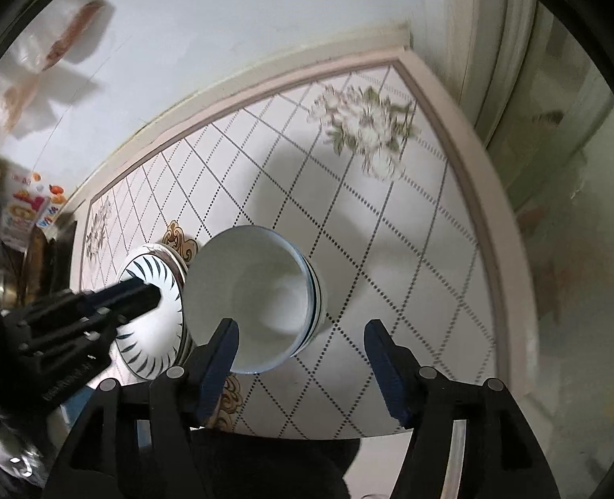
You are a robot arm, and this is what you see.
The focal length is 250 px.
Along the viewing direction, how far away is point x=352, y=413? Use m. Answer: 0.222 m
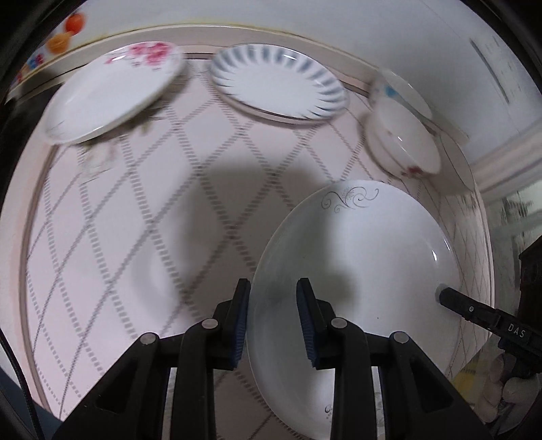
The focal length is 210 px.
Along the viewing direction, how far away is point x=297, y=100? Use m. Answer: 0.275 m
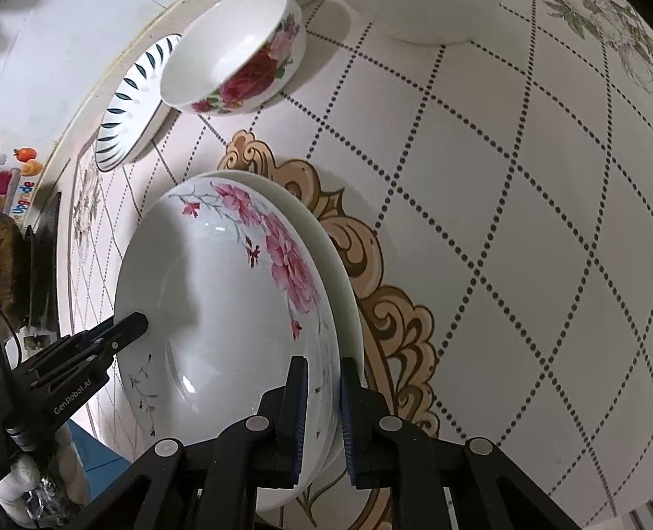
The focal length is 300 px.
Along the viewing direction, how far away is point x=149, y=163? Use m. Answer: 0.257 m
